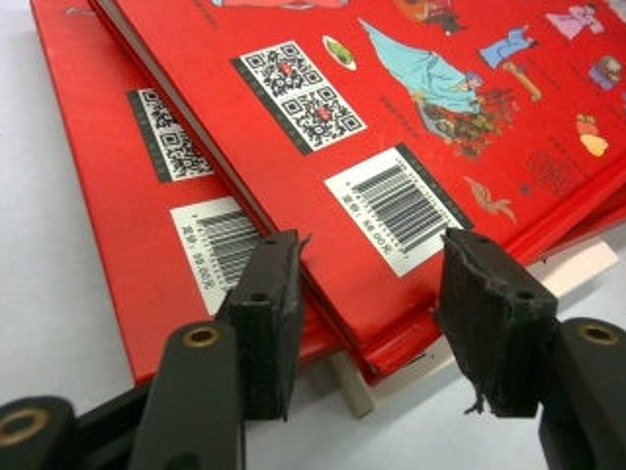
Query: Could you figure out which of the point at [210, 312] and the point at [392, 81] is farther away?
Result: the point at [392, 81]
Query: how much farther is the point at [20, 120] compared to the point at [194, 163]
Answer in centimeters.
Result: 4.2 centimeters
Query: How far is the point at [450, 157] from where the picture was taken in centimeters?
Result: 13.9 centimeters
